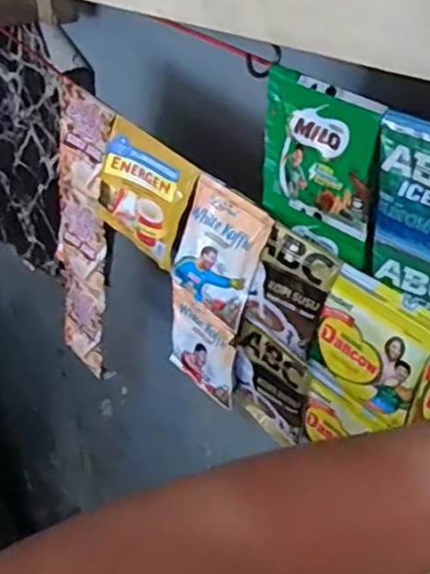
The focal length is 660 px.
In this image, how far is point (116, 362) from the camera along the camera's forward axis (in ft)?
3.43

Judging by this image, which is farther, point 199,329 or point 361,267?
point 199,329

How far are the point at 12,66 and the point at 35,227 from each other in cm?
26.1

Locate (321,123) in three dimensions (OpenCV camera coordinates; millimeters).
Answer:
(71, -109, 436)

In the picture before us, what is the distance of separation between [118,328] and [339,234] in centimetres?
55.8

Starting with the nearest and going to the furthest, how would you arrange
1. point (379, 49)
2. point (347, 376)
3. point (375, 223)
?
point (379, 49) → point (375, 223) → point (347, 376)

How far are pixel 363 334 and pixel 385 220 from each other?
8.5cm

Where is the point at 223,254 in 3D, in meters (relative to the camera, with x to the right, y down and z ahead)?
(0.007, -0.026, 0.526)

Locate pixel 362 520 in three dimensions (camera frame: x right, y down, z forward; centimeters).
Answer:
(6.3, 10.0, 29.0)

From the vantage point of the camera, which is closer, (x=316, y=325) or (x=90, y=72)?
(x=316, y=325)

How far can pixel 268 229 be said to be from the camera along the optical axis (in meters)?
0.50

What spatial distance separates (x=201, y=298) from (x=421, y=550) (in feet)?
1.01

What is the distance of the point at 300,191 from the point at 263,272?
0.07m

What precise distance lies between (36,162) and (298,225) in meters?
0.64

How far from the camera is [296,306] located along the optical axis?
500 mm

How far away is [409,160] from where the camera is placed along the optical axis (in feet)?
1.29

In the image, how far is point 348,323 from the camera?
0.48 m

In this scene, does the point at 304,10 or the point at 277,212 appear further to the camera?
the point at 277,212

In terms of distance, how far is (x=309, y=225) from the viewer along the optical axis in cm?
49.4

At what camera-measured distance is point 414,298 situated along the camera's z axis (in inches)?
17.71

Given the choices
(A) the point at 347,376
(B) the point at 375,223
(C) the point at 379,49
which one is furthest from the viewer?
(A) the point at 347,376

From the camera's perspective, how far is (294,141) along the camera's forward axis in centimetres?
45.6

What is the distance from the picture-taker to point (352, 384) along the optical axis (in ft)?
1.61
